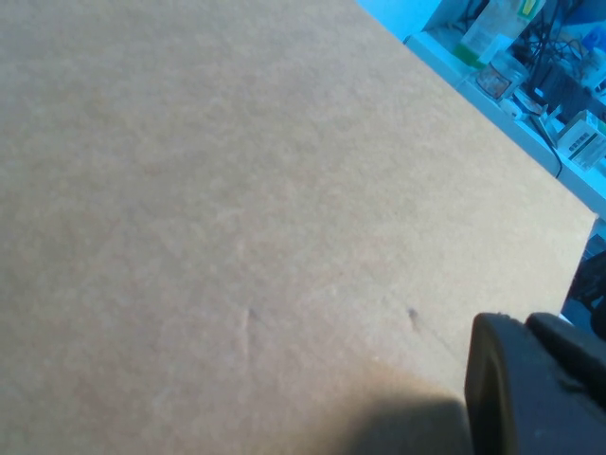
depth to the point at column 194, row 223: 26.8 cm
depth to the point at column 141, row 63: 32.2 cm
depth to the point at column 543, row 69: 173.8 cm
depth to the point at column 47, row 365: 20.0 cm
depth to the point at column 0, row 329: 20.0 cm
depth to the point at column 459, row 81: 129.3 cm
